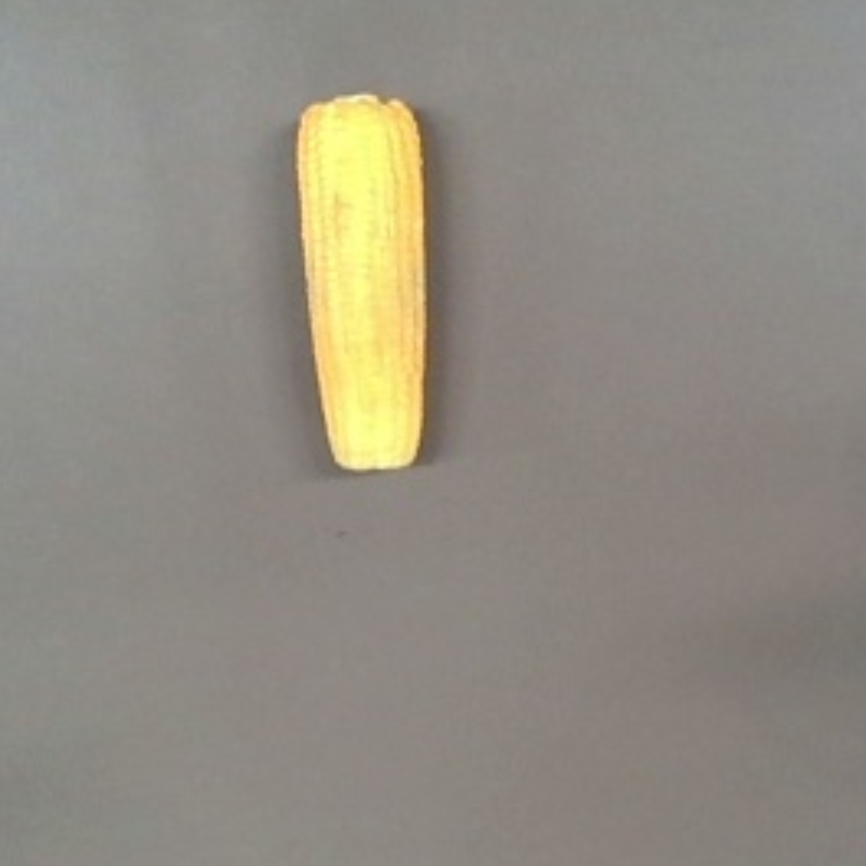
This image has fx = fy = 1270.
Prompt: Width of the corn please. Report lengths in m. Leave out the unit.
Response: 0.047

Prompt: Could you estimate how far the corn is from the camera in m? Leave out the unit.
Response: 0.506

Prompt: What does the corn measure lengthwise in m? Leave out the unit.
Response: 0.152

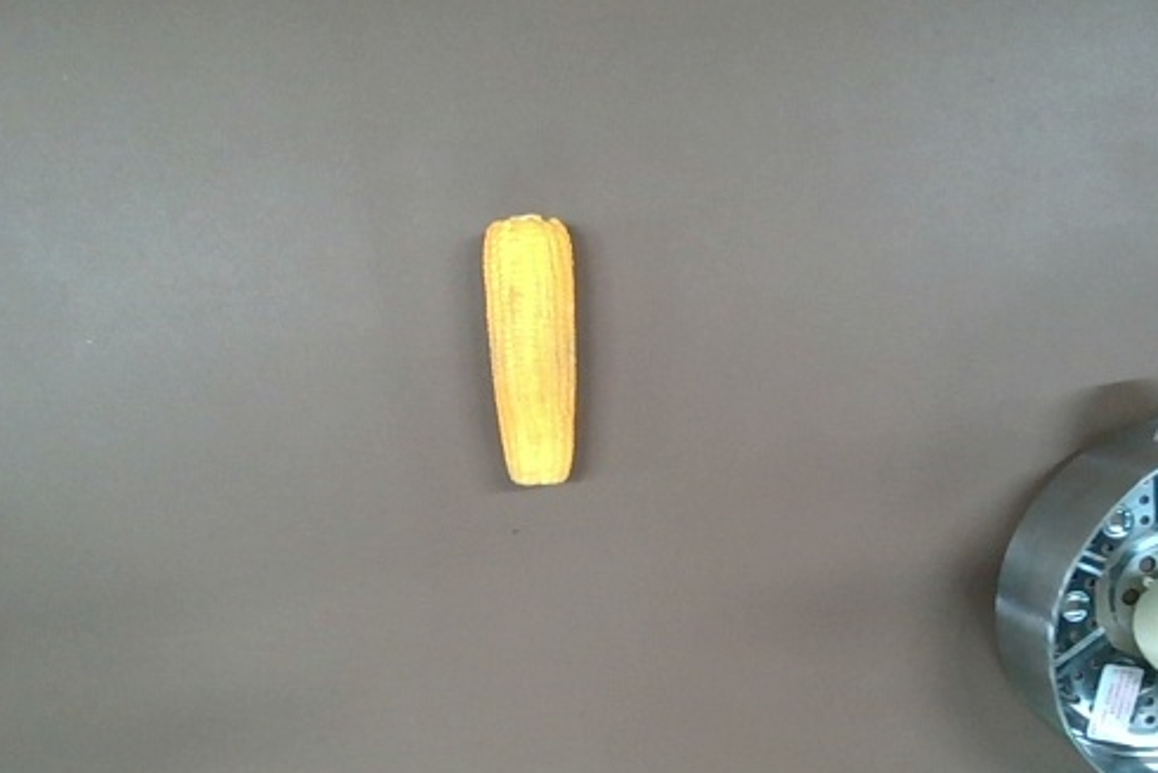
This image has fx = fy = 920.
Prompt: Could you estimate how far the corn is from the camera in m? Leave out the unit.
Response: 0.506

